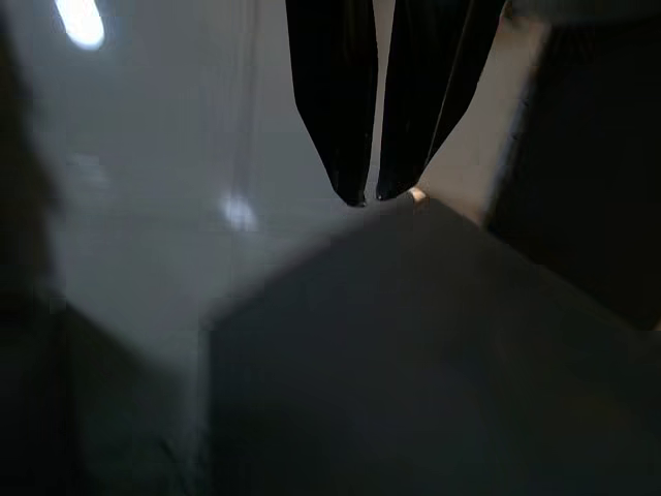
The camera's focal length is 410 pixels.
From the viewpoint of this photo, point <36, 253> is 82.6 cm away.
Point <55, 272> is at a depth of 83.8 cm.
The distance between the lens and point <74, 211> is 81.9 cm.
Seen from the camera, point <228, 239> lies at a depth of 87.7 cm.
The camera's distance to point <214, 207> comes out to 84.3 cm.
Point <536, 84> appears at a camera distance of 88.0 cm.
